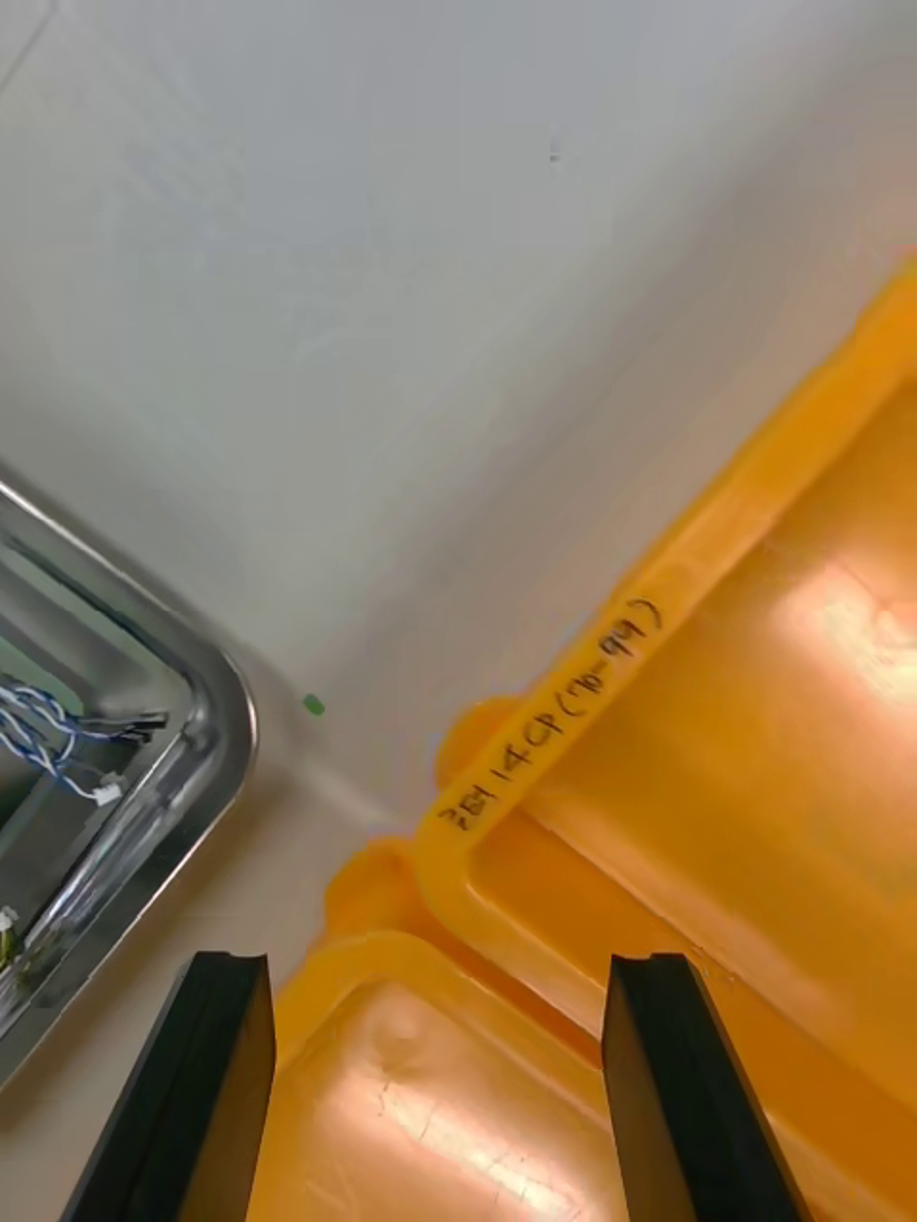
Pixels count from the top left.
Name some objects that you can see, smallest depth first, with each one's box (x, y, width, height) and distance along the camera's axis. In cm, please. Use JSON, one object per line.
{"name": "metal tray", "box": [0, 470, 256, 615], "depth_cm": 26.0}
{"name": "orange plastic bin", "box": [415, 265, 502, 953], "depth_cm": 26.3}
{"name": "small green scrap", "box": [302, 693, 23, 23], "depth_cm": 26.6}
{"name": "blue white wire", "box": [0, 676, 145, 130], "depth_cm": 26.8}
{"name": "orange plastic bin", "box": [248, 844, 379, 378], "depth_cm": 29.1}

